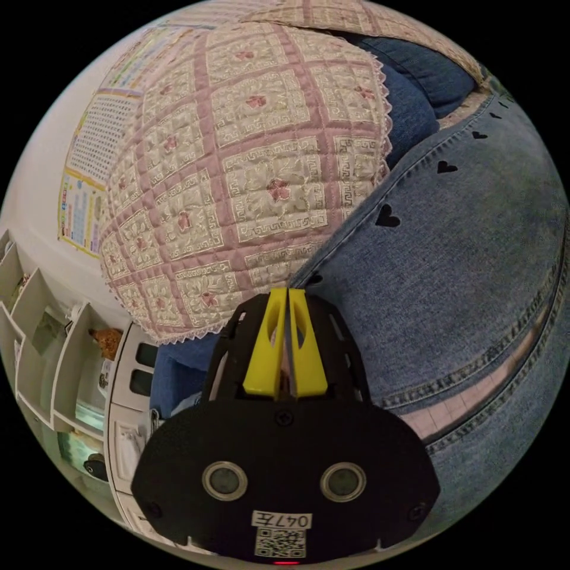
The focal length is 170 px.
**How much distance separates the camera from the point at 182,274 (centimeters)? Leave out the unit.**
36.3

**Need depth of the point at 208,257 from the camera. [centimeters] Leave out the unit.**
33.3

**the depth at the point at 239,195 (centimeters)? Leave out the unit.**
27.0

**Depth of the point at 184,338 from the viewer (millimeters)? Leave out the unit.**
454

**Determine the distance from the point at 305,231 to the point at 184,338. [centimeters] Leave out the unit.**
46.7

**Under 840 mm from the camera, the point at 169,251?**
Yes.

